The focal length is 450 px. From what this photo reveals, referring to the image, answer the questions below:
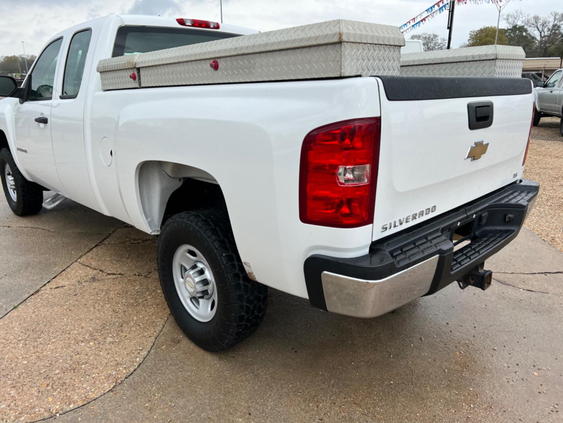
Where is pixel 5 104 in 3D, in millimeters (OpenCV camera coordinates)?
(-2811, -1084, 4535)

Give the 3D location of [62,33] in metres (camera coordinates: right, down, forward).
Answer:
(-1.86, -1.50, 3.77)

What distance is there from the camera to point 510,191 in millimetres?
2783

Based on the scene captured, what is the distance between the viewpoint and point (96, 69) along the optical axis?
309 cm

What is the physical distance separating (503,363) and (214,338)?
1.69 meters

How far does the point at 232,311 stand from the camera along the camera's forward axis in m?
2.36

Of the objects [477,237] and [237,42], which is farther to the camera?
[477,237]

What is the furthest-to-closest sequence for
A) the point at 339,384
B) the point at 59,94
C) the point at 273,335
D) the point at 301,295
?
the point at 59,94
the point at 273,335
the point at 339,384
the point at 301,295

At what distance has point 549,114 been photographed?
13.4 meters

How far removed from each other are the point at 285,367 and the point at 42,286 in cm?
216

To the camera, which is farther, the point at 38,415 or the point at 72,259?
the point at 72,259

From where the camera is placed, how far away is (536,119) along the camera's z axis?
46.9 feet

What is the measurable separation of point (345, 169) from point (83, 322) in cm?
223

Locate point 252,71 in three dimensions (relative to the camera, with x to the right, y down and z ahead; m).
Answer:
(-0.13, -0.64, 2.04)

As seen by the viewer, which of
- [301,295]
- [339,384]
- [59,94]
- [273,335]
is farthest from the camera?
[59,94]

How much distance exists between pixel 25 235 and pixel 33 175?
74 cm

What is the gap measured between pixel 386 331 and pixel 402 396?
0.61 m

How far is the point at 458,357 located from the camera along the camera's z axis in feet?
8.77

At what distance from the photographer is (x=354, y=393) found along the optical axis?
2371 millimetres

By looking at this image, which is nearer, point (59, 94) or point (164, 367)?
point (164, 367)

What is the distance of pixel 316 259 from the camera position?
184 cm

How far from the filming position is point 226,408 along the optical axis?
7.46ft

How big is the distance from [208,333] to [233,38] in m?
1.59
